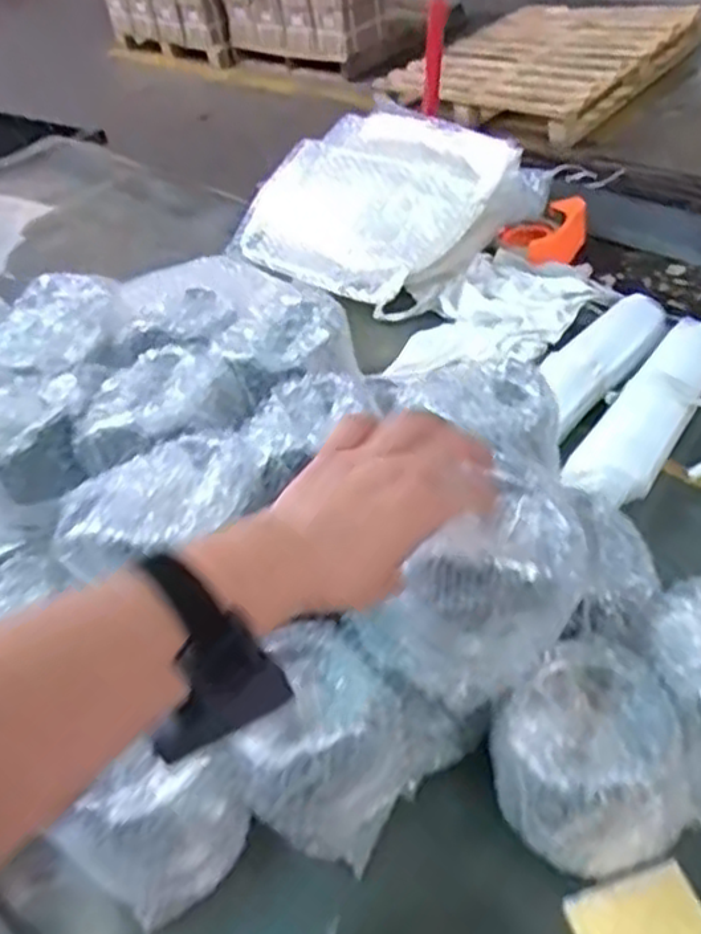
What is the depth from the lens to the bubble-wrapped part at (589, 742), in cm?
56.2
